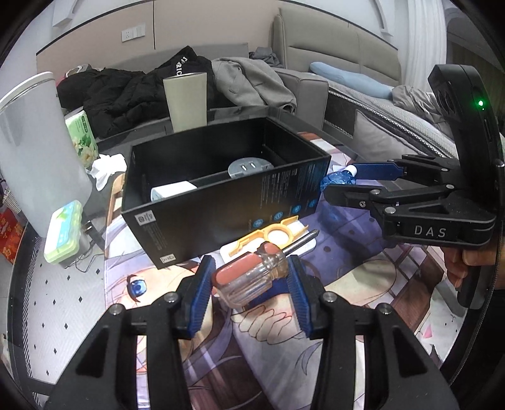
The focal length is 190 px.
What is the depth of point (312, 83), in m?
0.732
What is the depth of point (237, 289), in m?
0.097
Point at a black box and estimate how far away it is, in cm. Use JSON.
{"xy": [192, 224], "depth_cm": 14.0}
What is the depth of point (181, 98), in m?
0.293
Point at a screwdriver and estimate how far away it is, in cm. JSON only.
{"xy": [244, 278], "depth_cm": 10.0}
